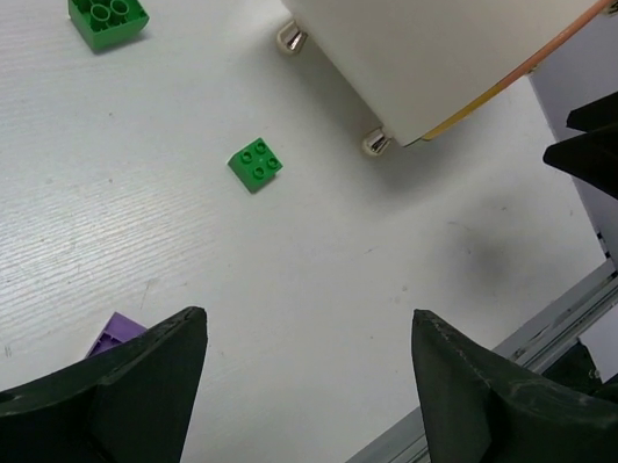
Which way should the green brick at pixel column 108, row 16 be pushed to move it toward the middle of the photo, left or right?
right
Sorting the purple lego at pixel column 121, row 330 and the green brick at pixel column 108, row 16 by pixel row counted from the top, largest first, which ends up first in the list: the purple lego at pixel column 121, row 330 or the green brick at pixel column 108, row 16?
the purple lego
